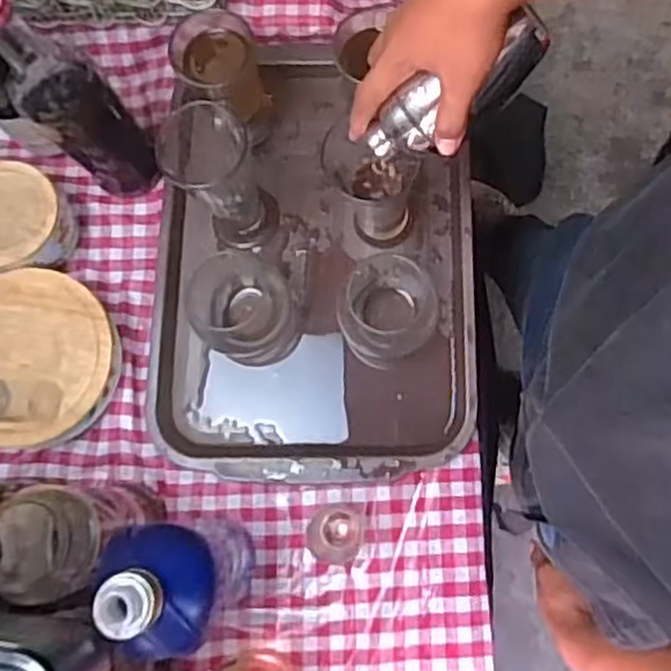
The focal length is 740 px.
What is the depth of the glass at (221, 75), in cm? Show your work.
Opposite edges: (219, 9), (255, 146)
Real span ≈ 13.3 cm
Apparent span = sqrt((255 - 219)^2 + (146 - 9)^2) = 142 px
Distance from the camera = focal length * real span / apparent span = 740 * 13.3 / 142 = 69.3 cm
